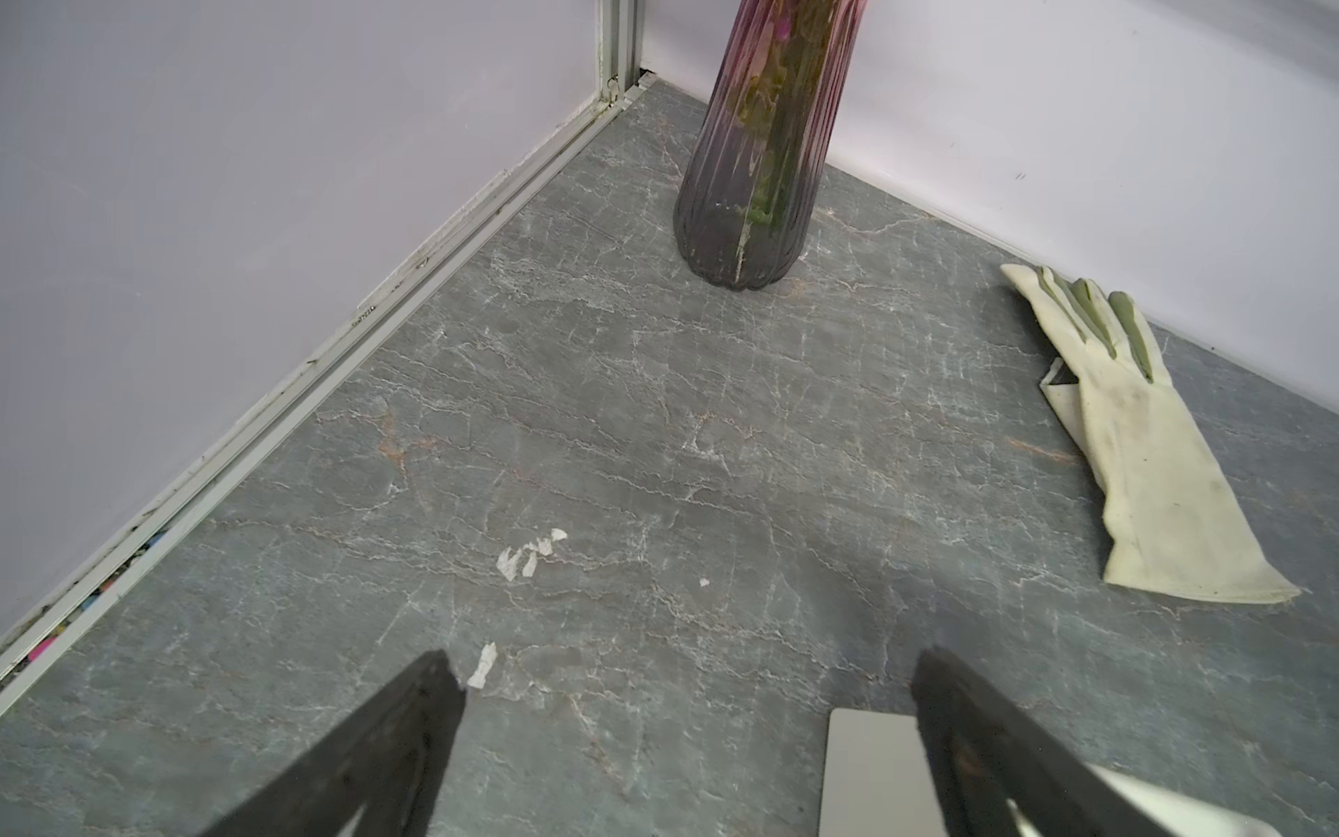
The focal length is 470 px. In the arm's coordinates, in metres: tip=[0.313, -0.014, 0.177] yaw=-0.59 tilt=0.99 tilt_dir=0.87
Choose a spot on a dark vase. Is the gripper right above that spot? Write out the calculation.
Dark vase: at (755, 169)
Where the gripper would land: (619, 690)
Error right in the image ≈ 0.064 m
Error up in the image ≈ 0.268 m
Image right, in the arm's axes = (cos(yaw), sin(yaw)) = (cos(-0.59), sin(-0.59)) = (0.831, -0.556)
Image up, in the arm's axes = (-sin(yaw), cos(yaw)) = (0.556, 0.831)
Move = error right × image right + error up × image up = 0.064 × (0.831, -0.556) + 0.268 × (0.556, 0.831) = (0.202, 0.187) m
Goal = tip + move = (0.313, -0.014) + (0.202, 0.187) = (0.515, 0.173) m
Length of the move = √(0.202² + 0.187²) = 0.275 m
Lined up (within 0.02 m)? 0.275 ≥ 0.02, so no
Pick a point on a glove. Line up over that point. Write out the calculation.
Glove: at (1188, 547)
Where the gripper would land: (619, 690)
Error right in the image ≈ 0.373 m
Error up in the image ≈ 0.078 m
Image right, in the arm's axes = (cos(yaw), sin(yaw)) = (cos(-0.59), sin(-0.59)) = (0.831, -0.556)
Image up, in the arm's axes = (-sin(yaw), cos(yaw)) = (0.556, 0.831)
Move = error right × image right + error up × image up = 0.373 × (0.831, -0.556) + 0.078 × (0.556, 0.831) = (0.353, -0.143) m
Goal = tip + move = (0.313, -0.014) + (0.353, -0.143) = (0.666, -0.157) m
Length of the move = √(0.353² + (-0.143)²) = 0.381 m
Lined up to begin with (within 0.02 m)? 0.381 ≥ 0.02, so no
